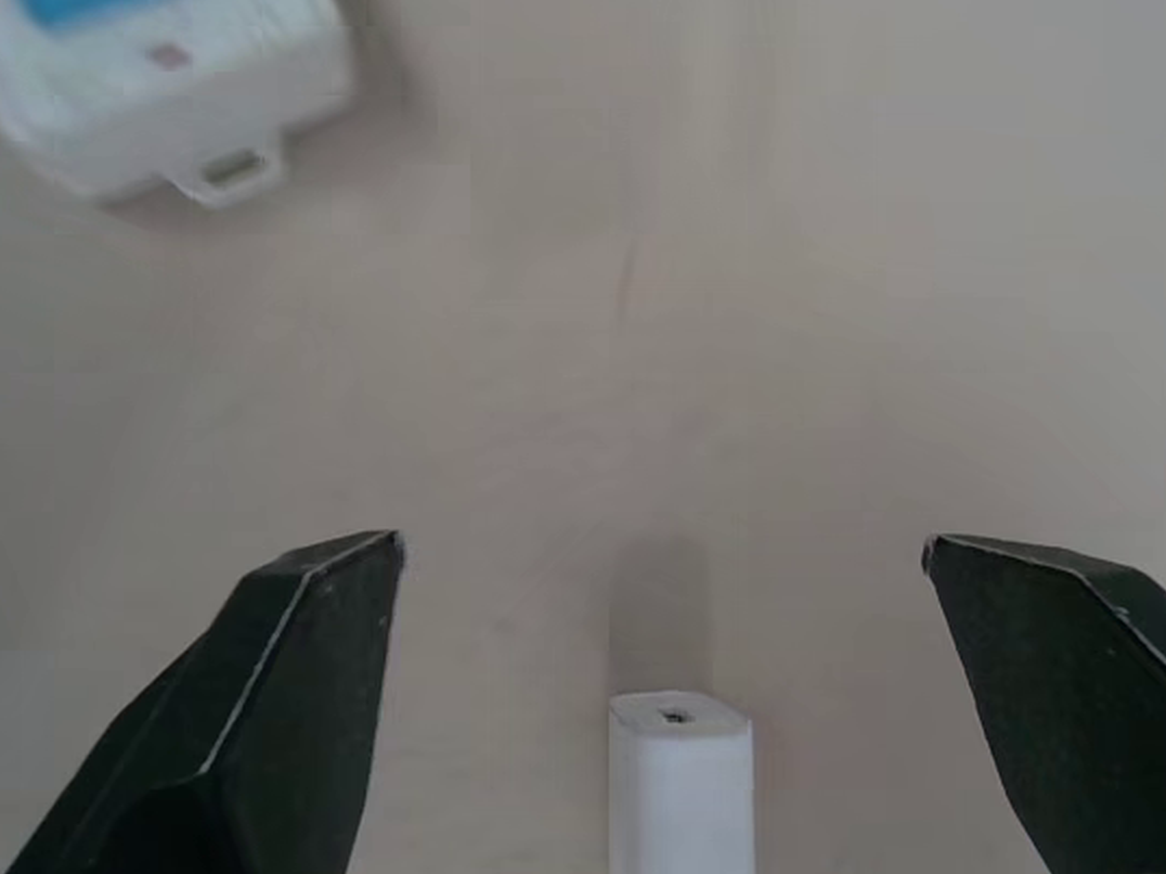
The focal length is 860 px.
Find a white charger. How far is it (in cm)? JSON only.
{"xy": [679, 812], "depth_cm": 15.7}
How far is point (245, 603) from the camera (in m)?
0.072
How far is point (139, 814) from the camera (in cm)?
5.7
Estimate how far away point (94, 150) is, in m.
0.140
